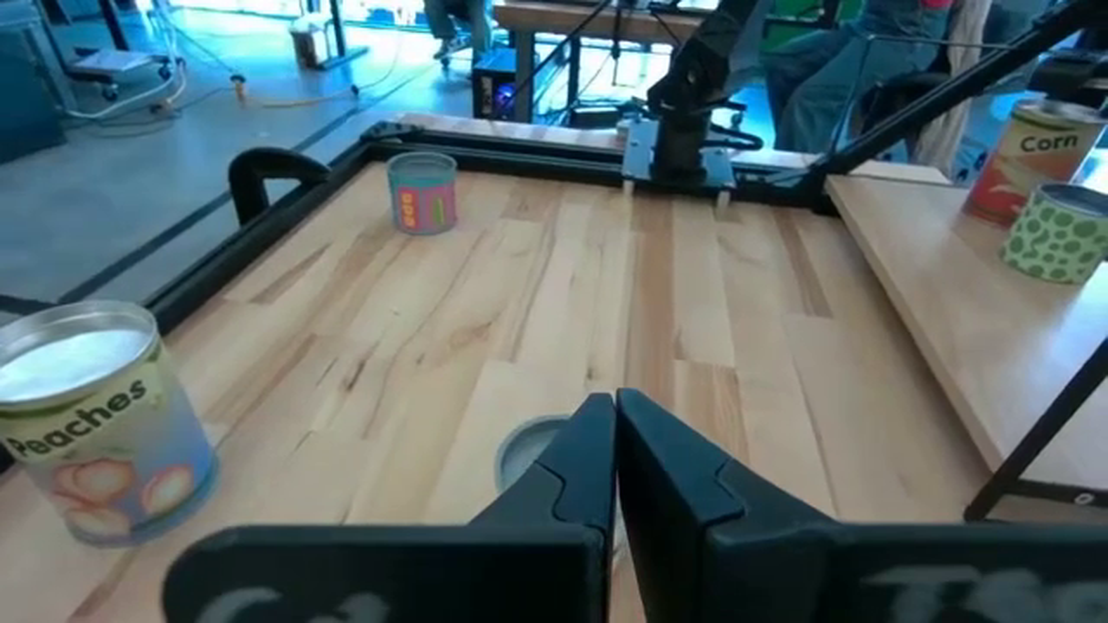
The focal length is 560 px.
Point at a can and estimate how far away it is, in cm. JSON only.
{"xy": [101, 433], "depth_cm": 23.4}
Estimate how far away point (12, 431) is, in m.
0.22
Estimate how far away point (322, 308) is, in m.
0.43
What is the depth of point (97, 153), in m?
2.74
